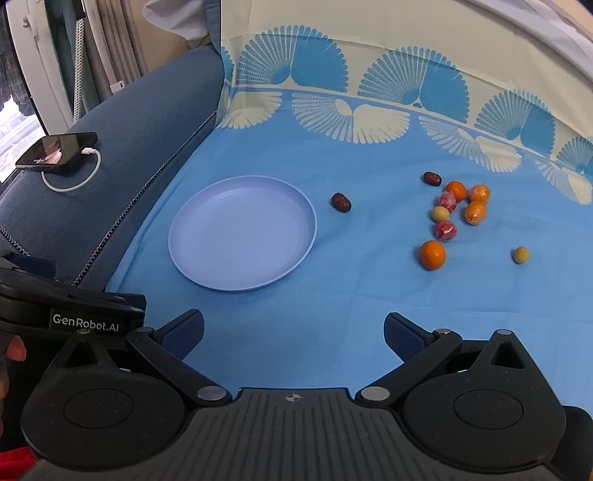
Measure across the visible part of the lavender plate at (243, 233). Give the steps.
Real size ≈ 20.2 cm
Edges: (167, 241), (317, 225)
Size in the image = √((317 - 167)² + (241 - 225)²) = 151 px
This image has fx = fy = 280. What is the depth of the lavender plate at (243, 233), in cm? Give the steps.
Depth = focal length × real size / size in the image = 280 × 20.2 / 151 = 37.5 cm
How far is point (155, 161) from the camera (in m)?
0.407
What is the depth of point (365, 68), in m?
0.521
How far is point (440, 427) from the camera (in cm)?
4.1
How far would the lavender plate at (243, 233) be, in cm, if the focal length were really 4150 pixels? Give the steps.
Depth = focal length × real size / size in the image = 4150 × 20.2 / 151 = 555.2 cm
